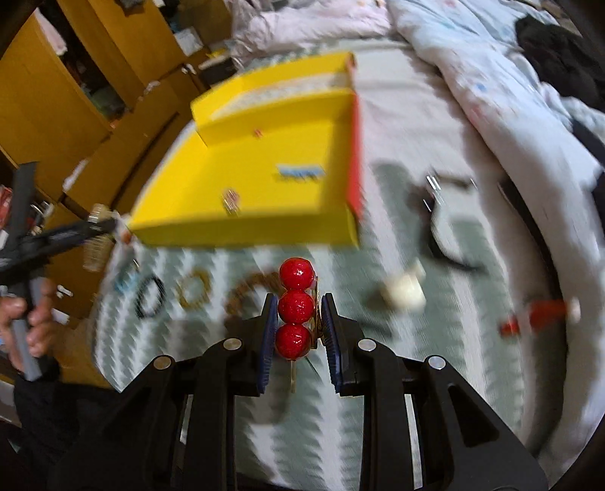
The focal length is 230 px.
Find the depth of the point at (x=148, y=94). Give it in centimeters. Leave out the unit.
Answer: 82.7
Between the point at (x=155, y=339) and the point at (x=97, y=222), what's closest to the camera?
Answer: point at (x=97, y=222)
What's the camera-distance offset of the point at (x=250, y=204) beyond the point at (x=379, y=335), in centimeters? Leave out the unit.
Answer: 11.1
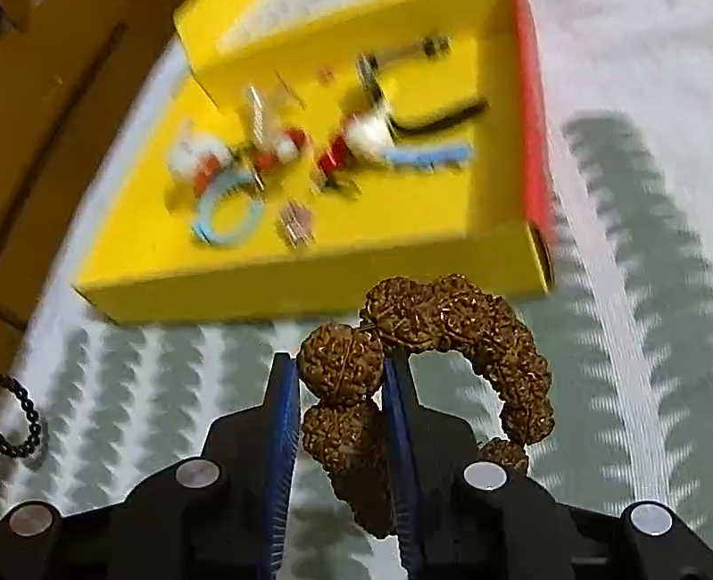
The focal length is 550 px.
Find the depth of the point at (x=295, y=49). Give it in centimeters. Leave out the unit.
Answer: 45.8
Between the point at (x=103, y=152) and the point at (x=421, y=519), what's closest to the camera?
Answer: point at (x=421, y=519)
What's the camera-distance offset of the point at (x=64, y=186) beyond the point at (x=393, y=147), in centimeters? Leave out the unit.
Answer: 77.1
